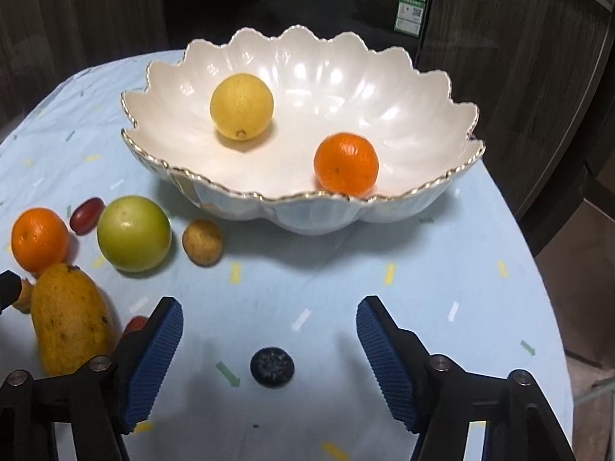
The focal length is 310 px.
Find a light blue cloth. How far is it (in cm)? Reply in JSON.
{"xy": [316, 449], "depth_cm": 11.7}
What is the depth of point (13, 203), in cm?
21.8
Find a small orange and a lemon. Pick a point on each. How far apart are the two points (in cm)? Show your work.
Small orange: at (346, 164), depth ≈ 19.1 cm
Lemon: at (240, 107), depth ≈ 22.6 cm
Gap across the image ≈ 8.8 cm
Depth gap = 22.6 − 19.1 = 3.5 cm
Total distance = √(gap across the image² + depth gap²) = √(8.8² + 3.5²) = 9.5 cm
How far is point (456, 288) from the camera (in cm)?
17.1
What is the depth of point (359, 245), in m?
0.196
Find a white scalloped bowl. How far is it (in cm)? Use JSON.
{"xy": [327, 86], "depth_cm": 31.1}
